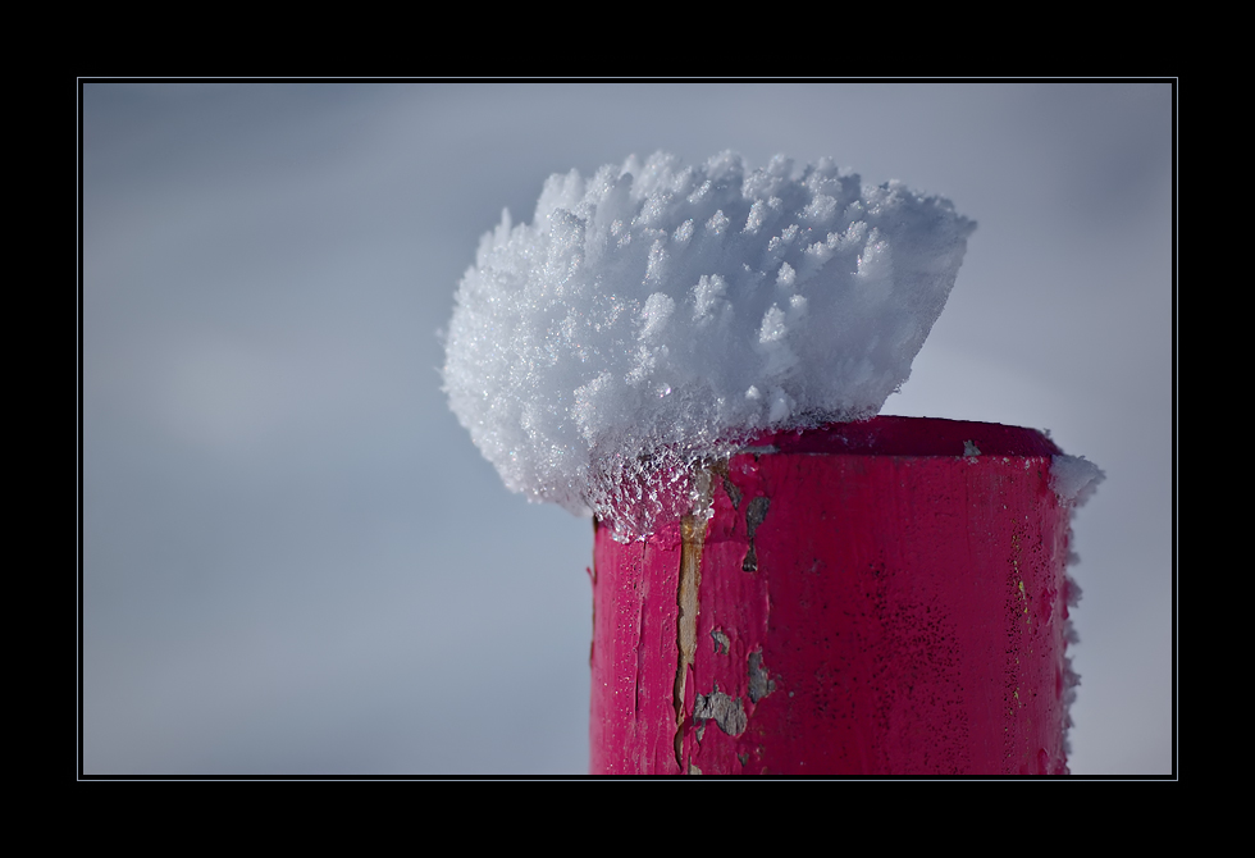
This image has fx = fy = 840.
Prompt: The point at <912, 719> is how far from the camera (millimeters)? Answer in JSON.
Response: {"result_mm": 162}

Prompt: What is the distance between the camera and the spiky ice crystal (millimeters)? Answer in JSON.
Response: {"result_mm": 165}

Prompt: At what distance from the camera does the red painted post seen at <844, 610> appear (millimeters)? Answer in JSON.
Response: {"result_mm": 160}

